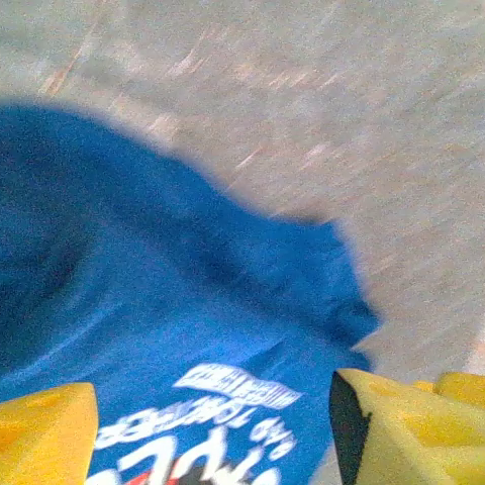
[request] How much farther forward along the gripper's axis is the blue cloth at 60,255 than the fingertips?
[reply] 1.9 in
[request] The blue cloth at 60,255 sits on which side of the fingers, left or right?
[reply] Left
